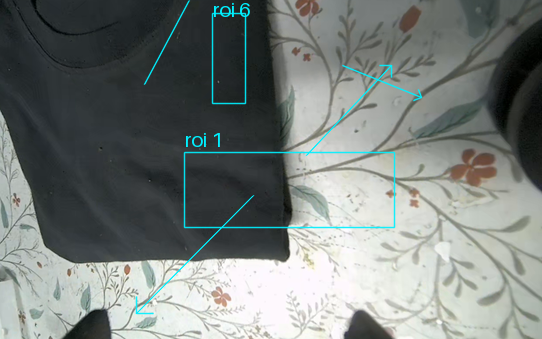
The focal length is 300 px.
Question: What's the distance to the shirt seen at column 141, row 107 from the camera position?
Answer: The depth is 174mm.

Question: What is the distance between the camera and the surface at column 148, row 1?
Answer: 161mm or so.

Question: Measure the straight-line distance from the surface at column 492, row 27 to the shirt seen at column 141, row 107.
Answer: Just about 177mm.

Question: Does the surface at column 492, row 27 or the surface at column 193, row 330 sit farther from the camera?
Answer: Probably the surface at column 193, row 330.

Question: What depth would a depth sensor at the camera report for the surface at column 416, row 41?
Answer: 144mm from the camera.

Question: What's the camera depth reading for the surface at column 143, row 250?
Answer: Looks like 202mm.

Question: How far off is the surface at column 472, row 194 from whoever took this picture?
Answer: It's roughly 149mm from the lens.

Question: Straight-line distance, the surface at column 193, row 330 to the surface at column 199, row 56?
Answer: They're about 188mm apart.

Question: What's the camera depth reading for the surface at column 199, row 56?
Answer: 159mm from the camera.

